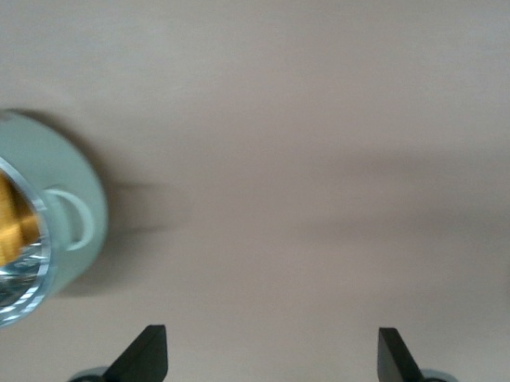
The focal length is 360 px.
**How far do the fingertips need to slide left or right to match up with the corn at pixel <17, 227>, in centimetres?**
left by 33.2 centimetres

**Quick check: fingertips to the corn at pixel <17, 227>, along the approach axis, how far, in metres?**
about 0.277 metres

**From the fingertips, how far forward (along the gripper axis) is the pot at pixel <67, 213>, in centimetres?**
about 24.4 centimetres

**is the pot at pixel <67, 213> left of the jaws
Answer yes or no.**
yes

